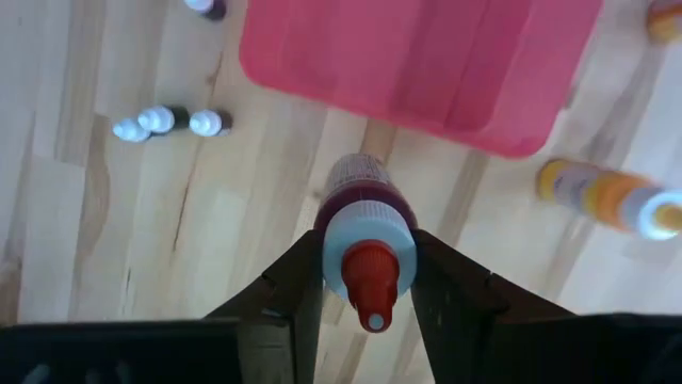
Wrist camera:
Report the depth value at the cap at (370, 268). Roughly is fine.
About 8 cm.
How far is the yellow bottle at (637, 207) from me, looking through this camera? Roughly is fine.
About 18 cm.
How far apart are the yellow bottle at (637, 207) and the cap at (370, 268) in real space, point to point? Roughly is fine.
About 18 cm.
